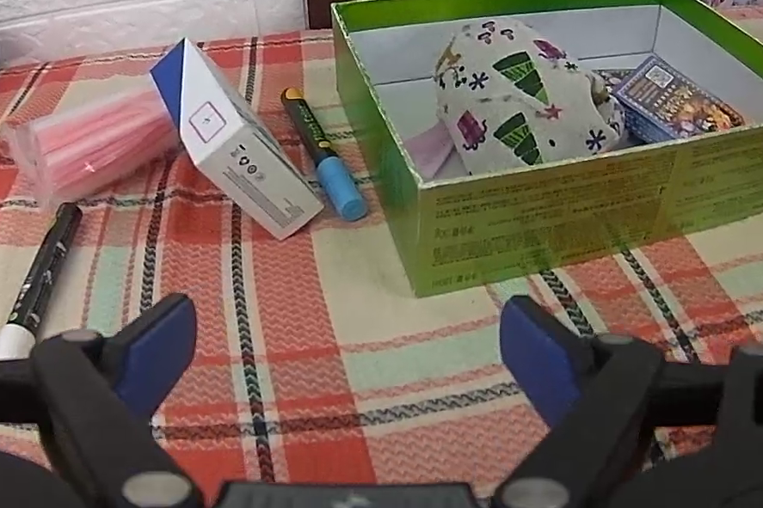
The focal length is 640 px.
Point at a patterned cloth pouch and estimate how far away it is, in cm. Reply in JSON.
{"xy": [512, 100], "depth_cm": 34.2}
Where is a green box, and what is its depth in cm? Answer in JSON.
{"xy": [576, 205], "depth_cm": 28.5}
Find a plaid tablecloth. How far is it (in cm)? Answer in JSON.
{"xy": [363, 376], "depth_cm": 26.7}
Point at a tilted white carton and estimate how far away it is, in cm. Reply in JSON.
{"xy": [234, 140], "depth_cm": 29.8}
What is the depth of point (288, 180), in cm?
32.2
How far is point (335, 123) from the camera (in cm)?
43.5
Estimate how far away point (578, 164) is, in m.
0.270
